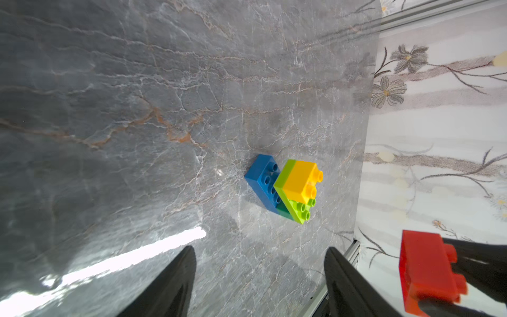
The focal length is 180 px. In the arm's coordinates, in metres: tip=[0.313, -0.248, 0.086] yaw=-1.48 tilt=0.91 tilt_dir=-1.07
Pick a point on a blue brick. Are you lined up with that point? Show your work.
Blue brick: at (263, 173)
Spot straight below the gripper: (187, 214)
Offset right in the image ≈ 0.072 m
Offset up in the image ≈ 0.022 m
Image right, in the arm's axes = (cos(yaw), sin(yaw)) = (cos(-1.48), sin(-1.48)) = (0.091, -0.996)
Image up, in the arm's axes = (-sin(yaw), cos(yaw)) = (0.996, 0.091)
Move = offset right × image right + offset up × image up = 0.072 × (0.091, -0.996) + 0.022 × (0.996, 0.091) = (0.028, -0.070) m
New position = tip + move = (0.313, -0.248) + (0.028, -0.070) = (0.341, -0.318) m
Distance to move = √(0.028² + (-0.070)²) = 0.075 m
Lined up (within 0.02 m)? 0.075 ≥ 0.02, so no
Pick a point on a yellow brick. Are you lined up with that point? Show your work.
Yellow brick: at (300, 189)
Spot straight below the gripper: (187, 214)
Offset right in the image ≈ 0.065 m
Offset up in the image ≈ 0.017 m
Image right, in the arm's axes = (cos(yaw), sin(yaw)) = (cos(-1.48), sin(-1.48)) = (0.091, -0.996)
Image up, in the arm's axes = (-sin(yaw), cos(yaw)) = (0.996, 0.091)
Move = offset right × image right + offset up × image up = 0.065 × (0.091, -0.996) + 0.017 × (0.996, 0.091) = (0.023, -0.063) m
New position = tip + move = (0.313, -0.248) + (0.023, -0.063) = (0.336, -0.311) m
Distance to move = √(0.023² + (-0.063)²) = 0.067 m
Lined up (within 0.02 m)? 0.067 ≥ 0.02, so no
